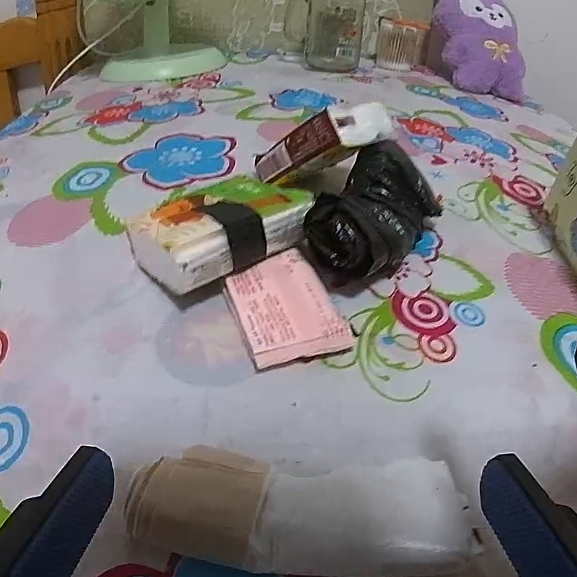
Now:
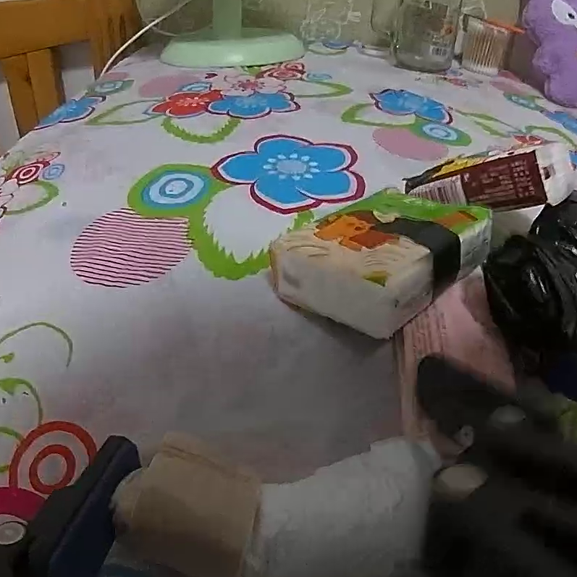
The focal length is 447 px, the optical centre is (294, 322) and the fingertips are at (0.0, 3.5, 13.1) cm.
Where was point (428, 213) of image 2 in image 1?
[247, 196]
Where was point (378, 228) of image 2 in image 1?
[197, 209]
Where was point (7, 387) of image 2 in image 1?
out of view
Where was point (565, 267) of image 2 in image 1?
[370, 209]
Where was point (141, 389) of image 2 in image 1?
[41, 304]
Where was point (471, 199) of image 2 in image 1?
[293, 157]
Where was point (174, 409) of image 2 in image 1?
[58, 315]
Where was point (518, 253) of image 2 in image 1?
[327, 209]
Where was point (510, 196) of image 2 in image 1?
[315, 147]
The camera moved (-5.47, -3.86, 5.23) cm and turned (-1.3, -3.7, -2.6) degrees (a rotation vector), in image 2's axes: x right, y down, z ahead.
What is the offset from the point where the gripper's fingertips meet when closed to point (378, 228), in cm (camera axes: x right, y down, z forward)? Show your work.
Same point in image 1: (197, 209)
Lens distortion: small
Corrected for the turn = (197, 209) rotated by (1.3, 3.7, 2.6) degrees = (232, 196)
Shift in x = 232 - 378 = -146 px
Pixels from centre = 232 - 294 = -62 px
Depth = (focal length * move right - pixels from centre * move ahead) / shift = (447 * (-5.47) - (-62) * 5.23) / (-146) = (-2445.09 - (-324.26)) / (-146) = -2120.83 / (-146) = 14.5 cm
Right of the camera = (x - centre x) * depth / focal length = (378 - 294) * 14.5 / 447 = 2.7 cm
Down from the camera = (y - centre y) * depth / focal length = (228 - 322) * 14.5 / 447 = -3.0 cm
Offset = (right, down, depth) - fingertips = (2.7, -3.0, 14.5) - (0.0, 3.5, 13.1) = (2.7, -6.5, 1.4) cm
Would the fingertips close on that exact spot? no
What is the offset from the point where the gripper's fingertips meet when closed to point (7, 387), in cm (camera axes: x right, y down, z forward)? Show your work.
Same point in image 1: out of view, so can't triangulate
Depth ~ 13.0 cm
Right of the camera ~ -9.9 cm
Down from the camera ~ 2.2 cm
Offset = (right, down, depth) - fingertips = (-9.9, 2.2, 13.0) - (0.0, 3.5, 13.1) = (-9.9, -1.3, -0.1) cm
Would the fingertips close on that exact spot? no
